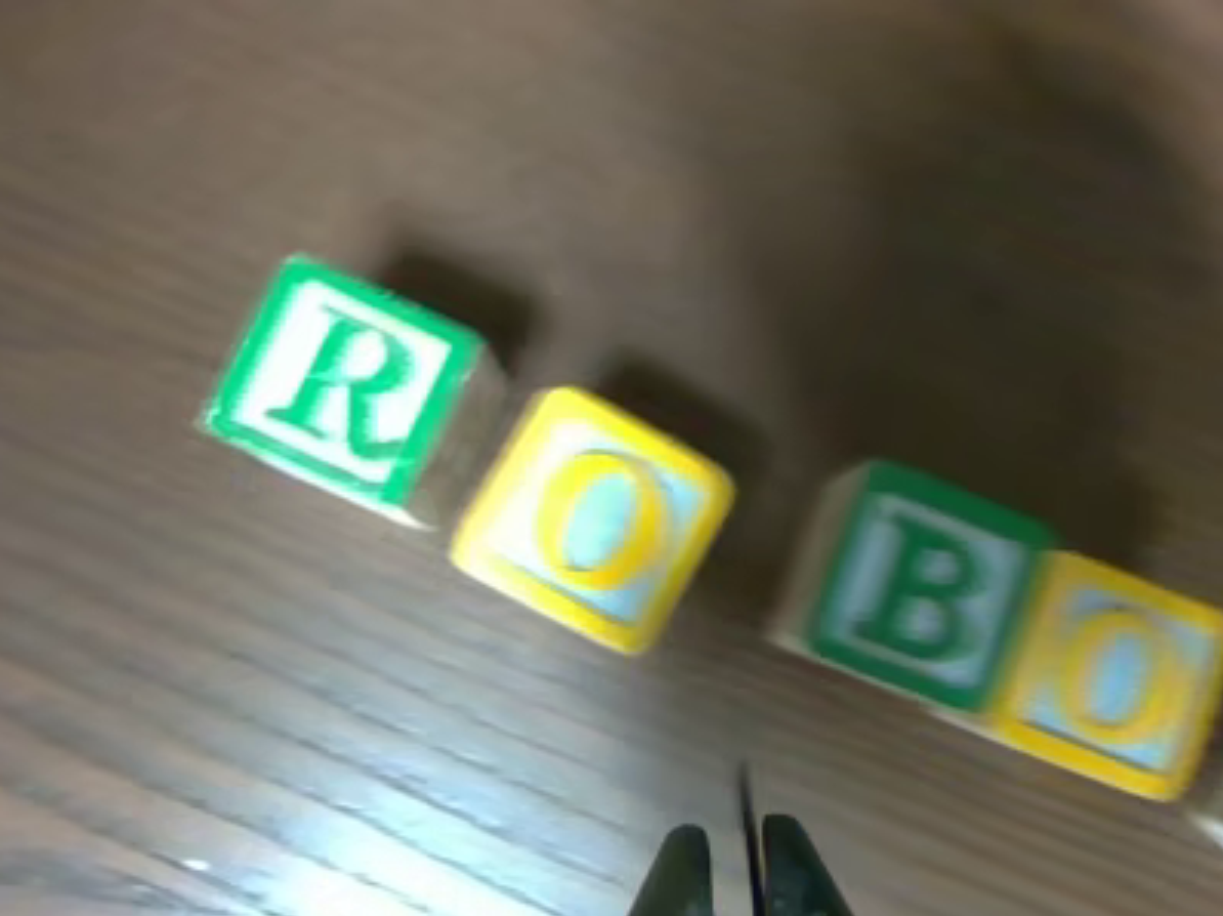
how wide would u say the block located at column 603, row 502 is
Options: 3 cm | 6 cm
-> 3 cm
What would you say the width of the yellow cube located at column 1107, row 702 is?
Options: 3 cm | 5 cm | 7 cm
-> 3 cm
